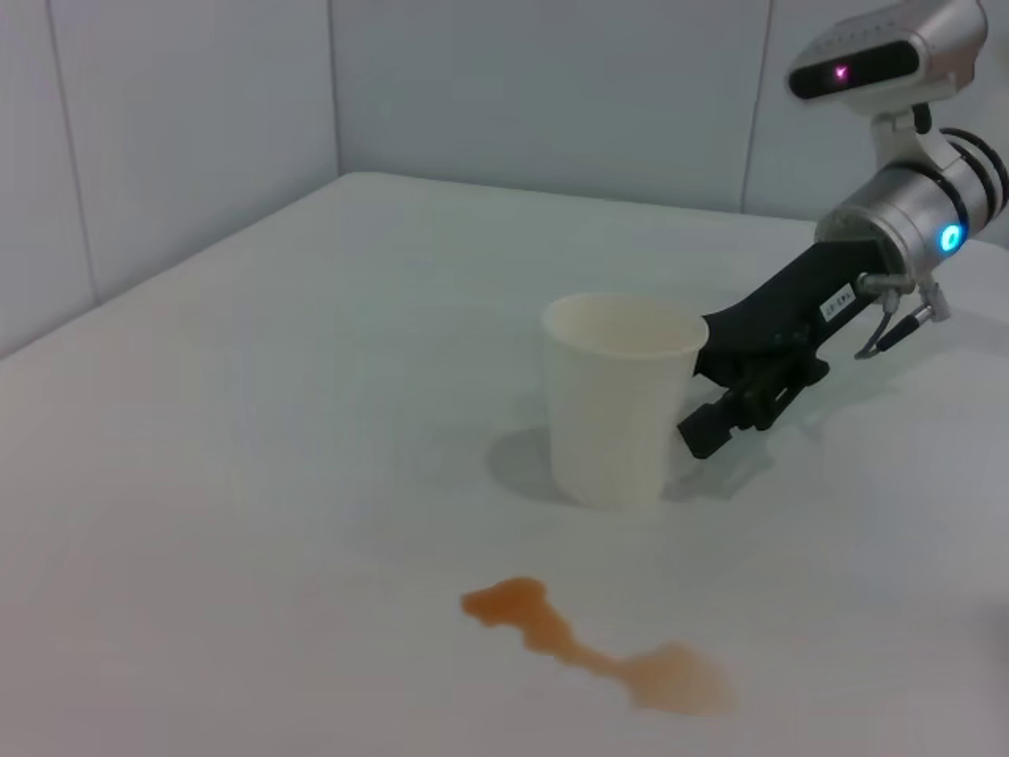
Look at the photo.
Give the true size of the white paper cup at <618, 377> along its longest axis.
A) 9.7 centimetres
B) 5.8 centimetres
A)
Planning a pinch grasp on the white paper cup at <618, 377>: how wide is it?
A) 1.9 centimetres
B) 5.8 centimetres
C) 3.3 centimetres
B)
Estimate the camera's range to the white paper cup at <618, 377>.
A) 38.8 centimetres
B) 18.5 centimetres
A)
